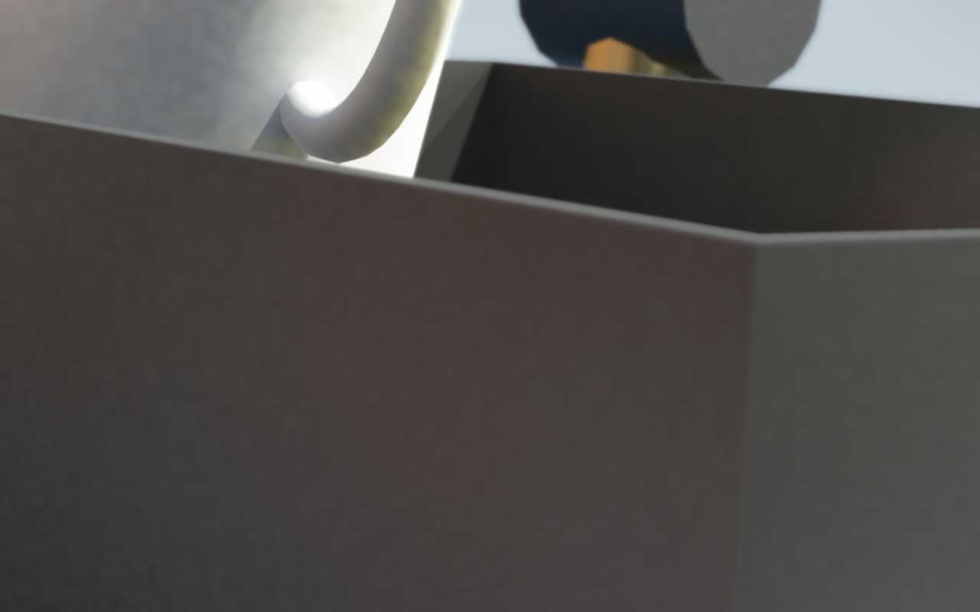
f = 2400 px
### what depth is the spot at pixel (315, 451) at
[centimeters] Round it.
26

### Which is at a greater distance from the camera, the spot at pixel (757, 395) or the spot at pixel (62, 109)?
spot at pixel (62, 109)

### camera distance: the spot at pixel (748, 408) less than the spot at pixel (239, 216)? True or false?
true

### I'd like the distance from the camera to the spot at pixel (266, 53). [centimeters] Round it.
41

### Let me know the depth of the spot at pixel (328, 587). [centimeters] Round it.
25

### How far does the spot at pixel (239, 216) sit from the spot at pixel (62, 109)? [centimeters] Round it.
16

